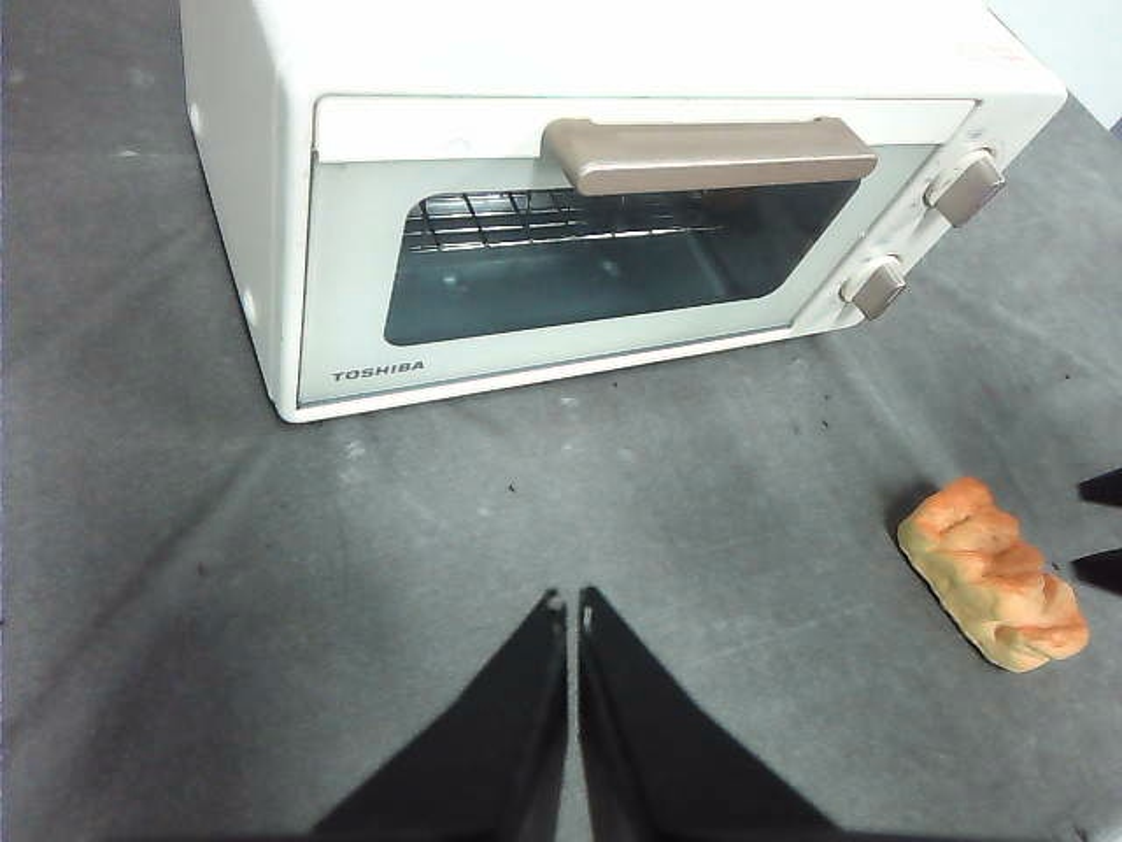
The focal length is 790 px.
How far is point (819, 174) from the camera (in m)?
0.306
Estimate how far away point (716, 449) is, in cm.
46.1
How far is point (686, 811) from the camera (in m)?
0.067
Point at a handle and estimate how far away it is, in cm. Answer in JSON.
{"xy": [698, 156], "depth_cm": 27.3}
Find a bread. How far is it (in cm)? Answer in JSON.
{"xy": [1019, 613], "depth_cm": 40.5}
